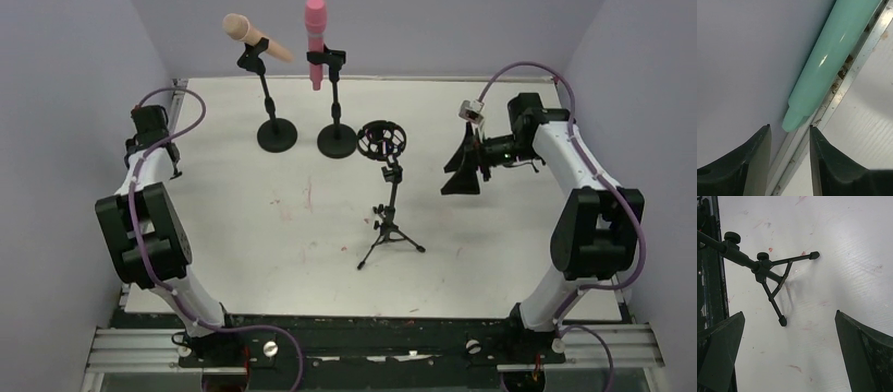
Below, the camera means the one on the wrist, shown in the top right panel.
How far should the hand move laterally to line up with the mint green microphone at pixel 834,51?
Close to 4 centimetres right.
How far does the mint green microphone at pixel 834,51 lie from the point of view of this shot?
Maybe 20 centimetres.
